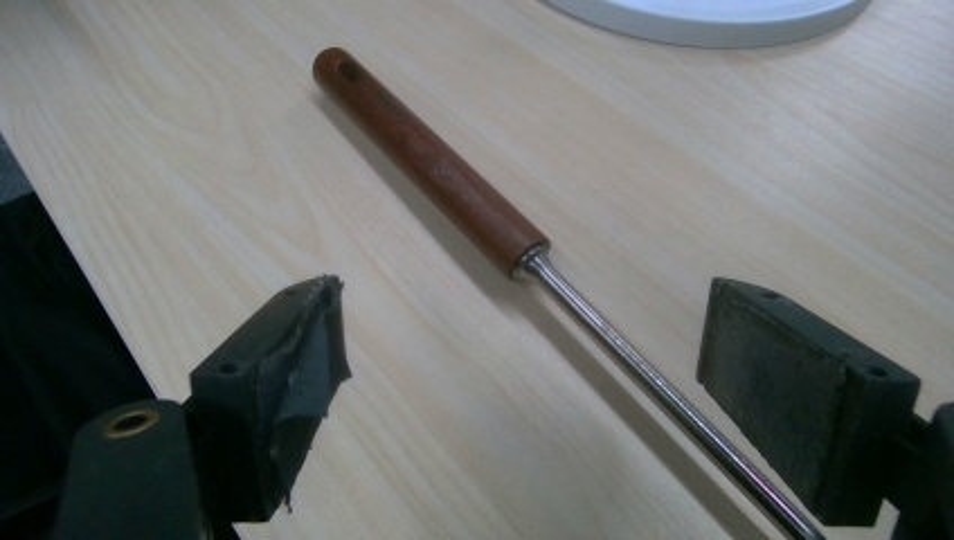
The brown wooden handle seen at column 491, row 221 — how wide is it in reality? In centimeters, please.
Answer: 1.6
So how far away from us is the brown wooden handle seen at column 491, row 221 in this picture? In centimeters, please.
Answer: 14.5
